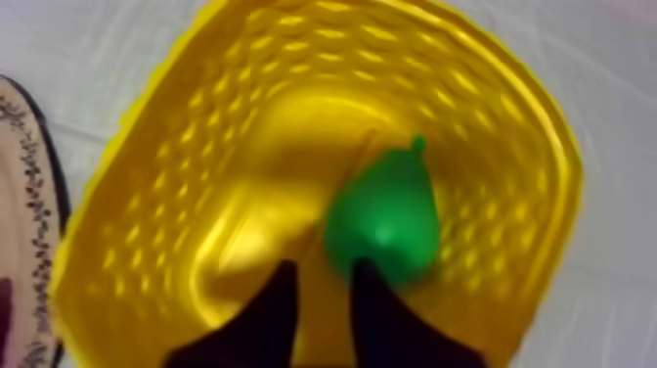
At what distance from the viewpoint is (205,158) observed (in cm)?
19.3

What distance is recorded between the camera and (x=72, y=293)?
0.122 m

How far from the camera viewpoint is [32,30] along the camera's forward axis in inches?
9.05

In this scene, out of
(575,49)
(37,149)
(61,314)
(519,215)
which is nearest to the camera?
(61,314)

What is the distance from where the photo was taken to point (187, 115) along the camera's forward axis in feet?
0.531

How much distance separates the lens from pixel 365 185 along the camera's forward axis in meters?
0.193

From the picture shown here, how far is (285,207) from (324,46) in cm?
9.8

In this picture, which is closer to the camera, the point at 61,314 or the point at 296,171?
the point at 61,314

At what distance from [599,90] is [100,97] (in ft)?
1.312

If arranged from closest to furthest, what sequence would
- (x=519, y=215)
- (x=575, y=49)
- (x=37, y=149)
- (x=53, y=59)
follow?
1. (x=519, y=215)
2. (x=37, y=149)
3. (x=53, y=59)
4. (x=575, y=49)

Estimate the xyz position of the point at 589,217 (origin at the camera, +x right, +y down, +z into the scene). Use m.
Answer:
(0.194, 0.025, 0.249)

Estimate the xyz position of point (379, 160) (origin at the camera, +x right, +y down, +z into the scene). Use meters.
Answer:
(0.022, -0.014, 0.208)

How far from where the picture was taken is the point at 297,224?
0.229 metres

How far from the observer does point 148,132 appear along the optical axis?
0.454ft

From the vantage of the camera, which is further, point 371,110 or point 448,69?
point 371,110

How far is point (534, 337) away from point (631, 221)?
0.442ft

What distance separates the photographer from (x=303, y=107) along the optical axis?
0.760 ft

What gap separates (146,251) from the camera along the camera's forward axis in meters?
0.175

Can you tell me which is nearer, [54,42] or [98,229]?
[98,229]

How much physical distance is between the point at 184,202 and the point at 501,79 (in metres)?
0.170

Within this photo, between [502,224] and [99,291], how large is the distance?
0.196 m

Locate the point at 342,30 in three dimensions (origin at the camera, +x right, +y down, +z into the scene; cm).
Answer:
(0.1, -7.7, 17.8)

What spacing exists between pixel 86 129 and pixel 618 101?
433 millimetres
